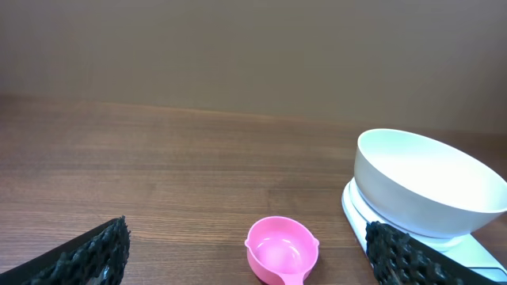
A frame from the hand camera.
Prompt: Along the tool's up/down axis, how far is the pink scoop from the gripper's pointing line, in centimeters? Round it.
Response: 16 cm down

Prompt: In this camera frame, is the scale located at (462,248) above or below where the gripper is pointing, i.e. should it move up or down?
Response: down

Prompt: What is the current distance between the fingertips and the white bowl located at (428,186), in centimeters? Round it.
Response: 38 cm

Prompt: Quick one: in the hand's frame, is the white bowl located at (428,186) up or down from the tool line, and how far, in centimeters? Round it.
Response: 15 cm down

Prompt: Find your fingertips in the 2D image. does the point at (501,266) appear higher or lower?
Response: lower

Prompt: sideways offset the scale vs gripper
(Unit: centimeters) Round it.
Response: 25 cm to the right

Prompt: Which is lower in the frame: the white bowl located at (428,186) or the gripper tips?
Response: the gripper tips

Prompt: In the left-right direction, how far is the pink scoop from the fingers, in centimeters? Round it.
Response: 3 cm to the right

